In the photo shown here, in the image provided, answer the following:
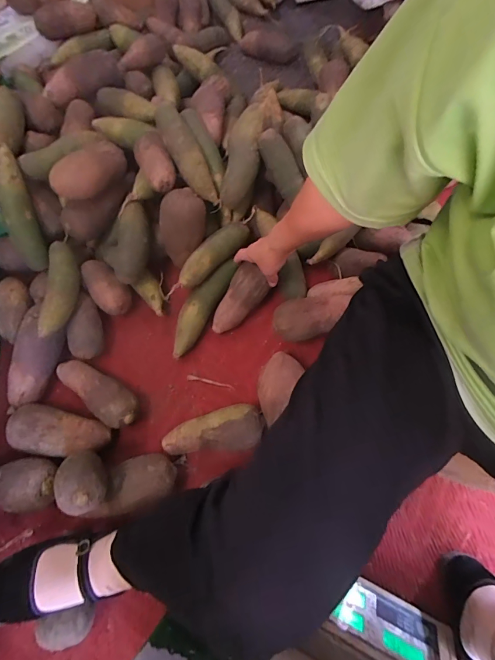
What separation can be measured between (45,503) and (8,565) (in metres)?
0.096

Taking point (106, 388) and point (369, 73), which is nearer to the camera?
point (369, 73)

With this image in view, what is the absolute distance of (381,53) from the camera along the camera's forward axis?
232 mm

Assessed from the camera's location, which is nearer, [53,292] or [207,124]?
[53,292]

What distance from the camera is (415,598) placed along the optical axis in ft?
1.737

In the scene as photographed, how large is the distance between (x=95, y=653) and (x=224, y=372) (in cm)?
47.7

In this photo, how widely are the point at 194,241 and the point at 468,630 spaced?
73.2cm

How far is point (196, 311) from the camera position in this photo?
2.253ft

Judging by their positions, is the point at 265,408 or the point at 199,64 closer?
the point at 265,408

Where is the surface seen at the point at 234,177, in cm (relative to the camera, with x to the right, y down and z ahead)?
(-2.4, -27.7, 65.0)

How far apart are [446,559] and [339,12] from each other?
60.20 inches

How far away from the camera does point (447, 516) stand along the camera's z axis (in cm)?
58.5

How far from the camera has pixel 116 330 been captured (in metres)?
0.720

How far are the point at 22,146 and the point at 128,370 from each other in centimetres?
51.2

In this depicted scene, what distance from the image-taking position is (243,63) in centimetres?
100.3

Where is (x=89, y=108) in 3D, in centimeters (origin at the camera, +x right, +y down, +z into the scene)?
(-34.9, -48.8, 78.7)

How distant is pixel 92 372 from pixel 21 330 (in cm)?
15.1

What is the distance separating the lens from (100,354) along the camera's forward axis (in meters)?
0.699

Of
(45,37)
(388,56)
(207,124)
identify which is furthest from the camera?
(45,37)

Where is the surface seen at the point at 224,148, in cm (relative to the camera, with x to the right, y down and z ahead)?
(-5.0, -39.7, 77.8)

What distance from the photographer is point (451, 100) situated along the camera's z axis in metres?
0.169

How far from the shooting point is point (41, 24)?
0.878 metres

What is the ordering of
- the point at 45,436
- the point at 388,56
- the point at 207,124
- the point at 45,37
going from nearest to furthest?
1. the point at 388,56
2. the point at 45,436
3. the point at 207,124
4. the point at 45,37
